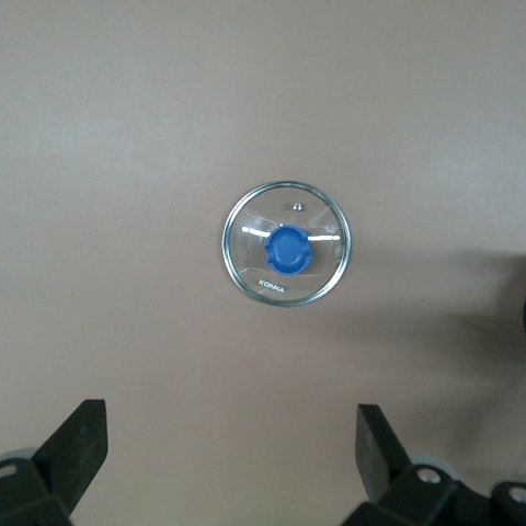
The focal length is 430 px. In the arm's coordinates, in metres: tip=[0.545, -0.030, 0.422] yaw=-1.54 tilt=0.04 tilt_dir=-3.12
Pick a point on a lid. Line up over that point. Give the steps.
Lid: pixel (285, 243)
Spot straight below the gripper: (251, 272)
Offset right in the picture ≈ 0.043 m
Offset up in the picture ≈ 0.042 m
Picture right, in the arm's axes = (cos(yaw), sin(yaw)) = (cos(-1.54), sin(-1.54)) = (0.031, -1.000)
Picture up, in the arm's axes = (-sin(yaw), cos(yaw)) = (1.000, 0.031)
Move = offset right × picture right + offset up × picture up = 0.043 × (0.031, -1.000) + 0.042 × (1.000, 0.031) = (0.043, -0.042) m
New position = tip + move = (0.545, -0.030) + (0.043, -0.042) = (0.588, -0.072) m
Length of the move = √(0.043² + (-0.042)²) = 0.060 m
Already lined up (within 0.02 m)? 0.060 ≥ 0.02, so no
